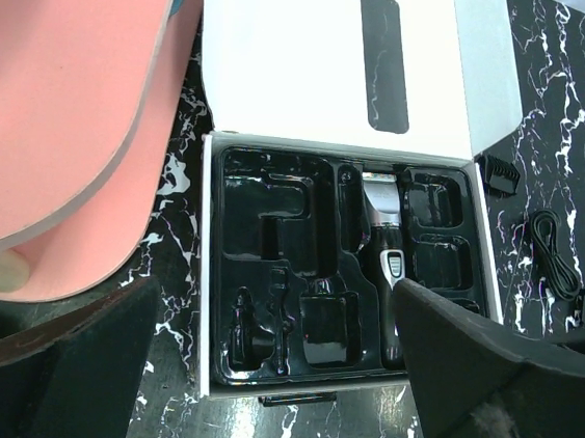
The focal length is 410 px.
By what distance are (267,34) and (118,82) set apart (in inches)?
8.77

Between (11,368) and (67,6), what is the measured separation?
0.181m

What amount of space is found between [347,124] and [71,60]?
247 mm

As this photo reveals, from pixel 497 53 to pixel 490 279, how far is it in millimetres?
220

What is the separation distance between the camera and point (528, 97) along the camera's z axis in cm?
55.1

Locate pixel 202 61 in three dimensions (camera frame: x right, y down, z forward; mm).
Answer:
(-65, -113, 292)

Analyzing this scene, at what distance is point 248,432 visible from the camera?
13.33 inches

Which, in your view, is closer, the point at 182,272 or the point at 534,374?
the point at 534,374

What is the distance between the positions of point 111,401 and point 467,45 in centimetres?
47.7

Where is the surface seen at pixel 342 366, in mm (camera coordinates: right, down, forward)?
(40, 120, 325)

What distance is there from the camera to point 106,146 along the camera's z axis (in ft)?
0.572

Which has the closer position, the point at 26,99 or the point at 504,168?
the point at 26,99

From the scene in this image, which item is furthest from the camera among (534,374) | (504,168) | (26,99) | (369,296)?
(504,168)

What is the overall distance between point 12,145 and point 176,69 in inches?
9.54

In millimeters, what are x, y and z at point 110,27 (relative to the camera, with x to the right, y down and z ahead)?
(-86, -90, 190)

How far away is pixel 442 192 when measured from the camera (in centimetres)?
40.9

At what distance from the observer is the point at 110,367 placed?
10.4cm

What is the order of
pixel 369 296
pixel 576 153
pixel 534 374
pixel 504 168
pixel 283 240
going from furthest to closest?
pixel 576 153, pixel 504 168, pixel 283 240, pixel 369 296, pixel 534 374

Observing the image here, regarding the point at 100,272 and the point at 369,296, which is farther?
the point at 369,296

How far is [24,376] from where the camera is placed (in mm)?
68

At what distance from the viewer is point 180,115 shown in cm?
39.7

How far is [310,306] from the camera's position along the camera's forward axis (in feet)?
1.099

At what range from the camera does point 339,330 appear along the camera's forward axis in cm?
33.6
